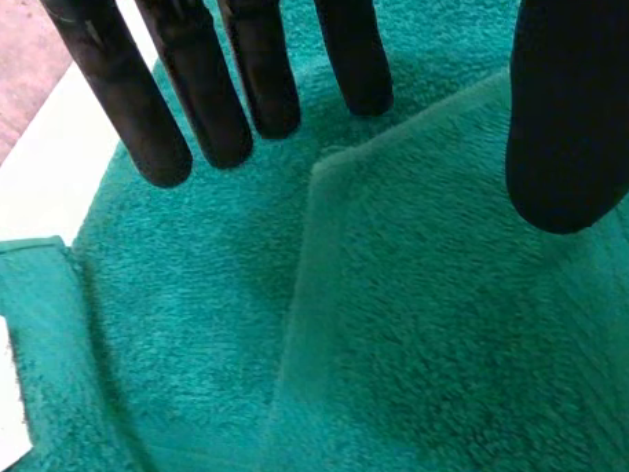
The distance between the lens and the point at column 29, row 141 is 49.2 cm.
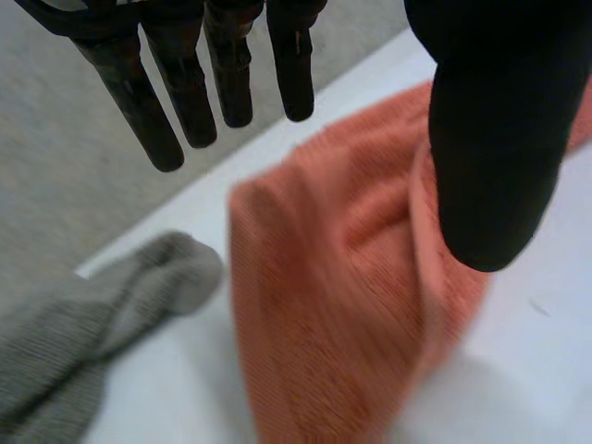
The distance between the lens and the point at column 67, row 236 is 50.2 cm.
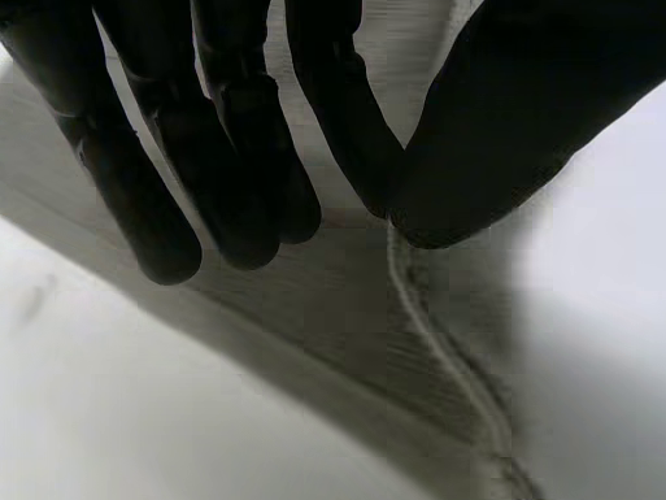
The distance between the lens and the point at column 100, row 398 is 22.3 cm.
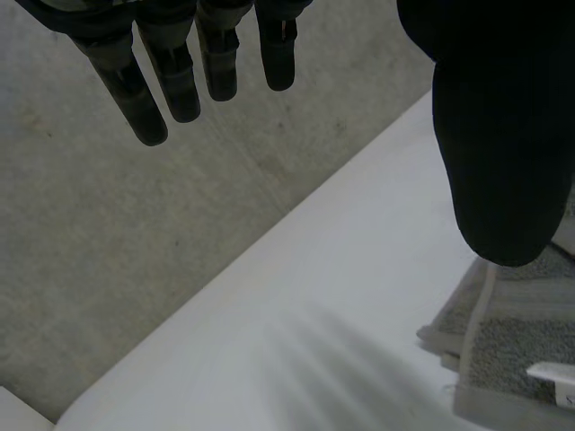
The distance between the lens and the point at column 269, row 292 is 49.4 cm.
